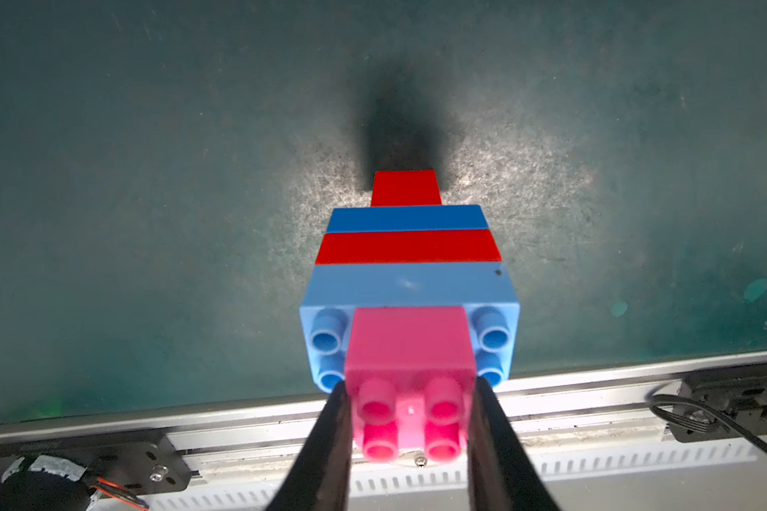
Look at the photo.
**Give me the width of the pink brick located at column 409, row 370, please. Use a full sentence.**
To grasp the pink brick located at column 409, row 370, the gripper must open about 0.029 meters.

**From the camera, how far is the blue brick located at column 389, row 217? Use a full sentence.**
The distance from the camera to the blue brick located at column 389, row 217 is 0.123 meters.

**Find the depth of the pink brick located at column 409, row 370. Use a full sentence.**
The pink brick located at column 409, row 370 has a depth from the camera of 0.076 meters.

